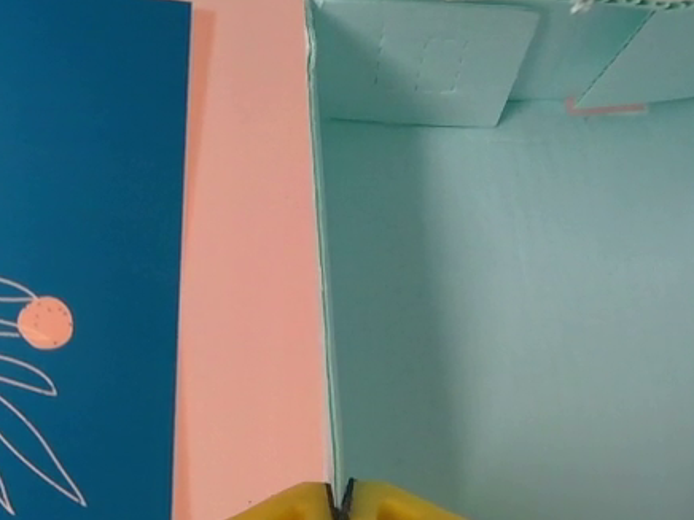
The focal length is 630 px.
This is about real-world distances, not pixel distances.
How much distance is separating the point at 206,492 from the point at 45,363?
5.77 inches

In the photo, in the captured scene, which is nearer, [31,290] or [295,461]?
[31,290]

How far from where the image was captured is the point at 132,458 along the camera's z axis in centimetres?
43.7

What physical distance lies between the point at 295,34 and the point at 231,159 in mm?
103

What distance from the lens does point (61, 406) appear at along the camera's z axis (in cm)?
42.5

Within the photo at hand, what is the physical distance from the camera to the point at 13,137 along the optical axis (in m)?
0.416

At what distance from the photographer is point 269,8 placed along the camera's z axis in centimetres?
45.4

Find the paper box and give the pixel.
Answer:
(541, 350)

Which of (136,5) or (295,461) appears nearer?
(136,5)

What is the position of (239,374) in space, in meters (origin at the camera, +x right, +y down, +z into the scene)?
(-0.079, 0.084, 0.454)

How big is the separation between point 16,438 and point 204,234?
0.190 m

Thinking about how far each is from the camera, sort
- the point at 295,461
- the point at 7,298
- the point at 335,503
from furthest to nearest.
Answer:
the point at 295,461
the point at 7,298
the point at 335,503

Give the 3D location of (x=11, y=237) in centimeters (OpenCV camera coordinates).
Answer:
(-22.6, -1.5, 41.6)

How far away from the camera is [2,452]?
41.5 cm

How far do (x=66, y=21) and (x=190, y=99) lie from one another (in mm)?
95

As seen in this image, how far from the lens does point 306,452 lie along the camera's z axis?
0.467 m

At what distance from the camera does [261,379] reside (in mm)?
458

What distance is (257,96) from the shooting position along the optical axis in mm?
453
